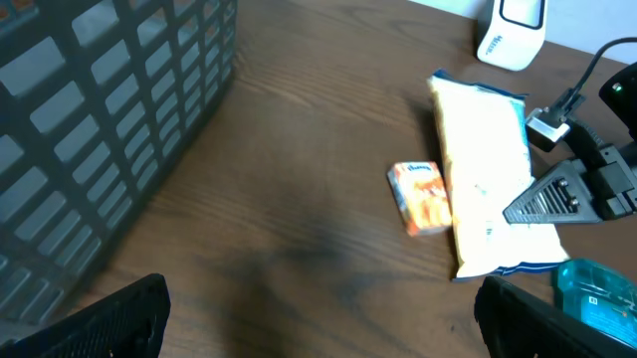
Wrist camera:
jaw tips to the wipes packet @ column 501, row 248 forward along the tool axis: 18.3 cm.
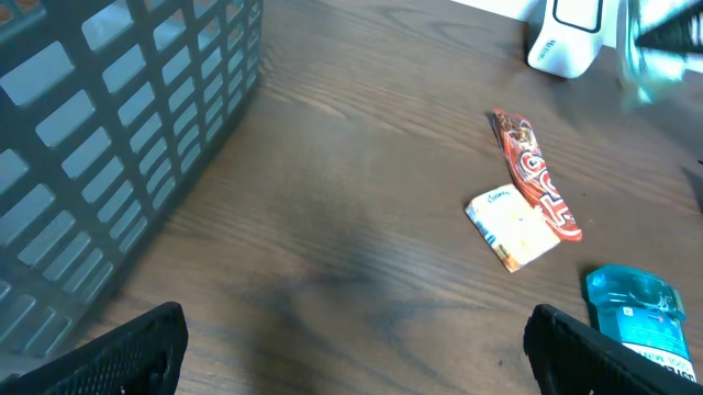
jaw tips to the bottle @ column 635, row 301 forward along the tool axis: 16.7 cm.
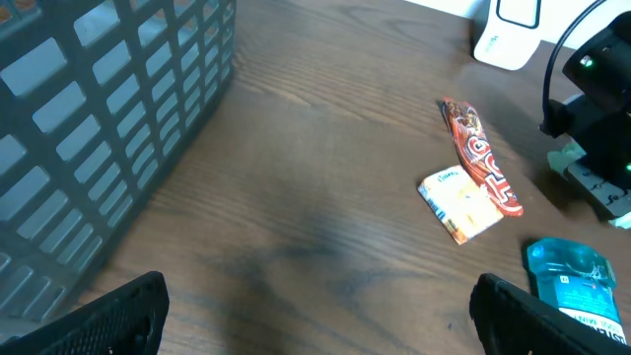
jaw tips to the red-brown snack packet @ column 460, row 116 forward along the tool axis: 33.3 cm.
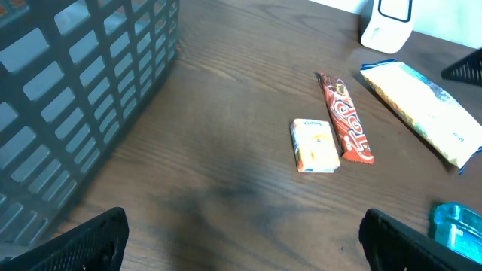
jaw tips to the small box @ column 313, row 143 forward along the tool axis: 22.5 cm.
